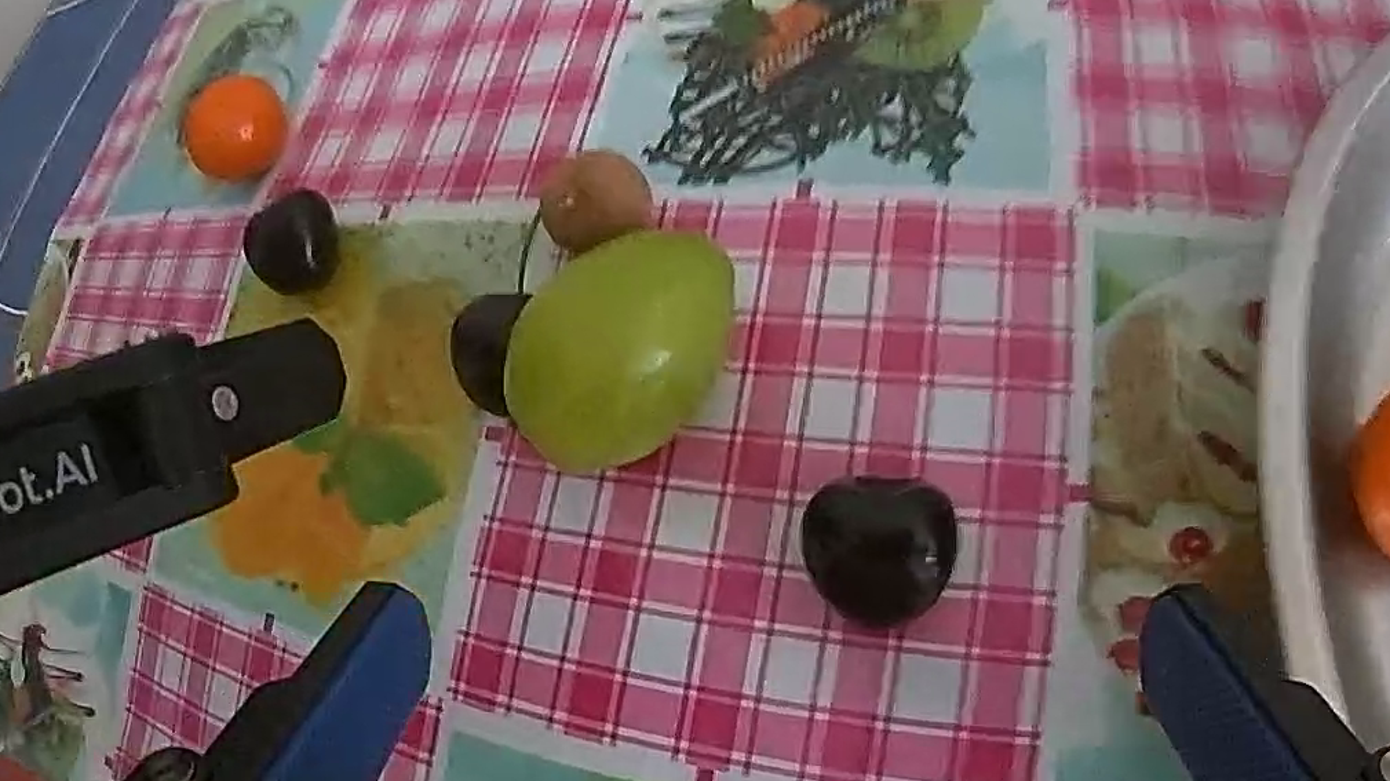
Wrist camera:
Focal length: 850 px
the dark cherry near (x=878, y=543) distance to camera:
6 inches.
object width the dark cherry near (x=878, y=543):
1 inch.
measured distance the small brown fruit near (x=594, y=194) to the dark cherry near (x=878, y=543):
4 inches.
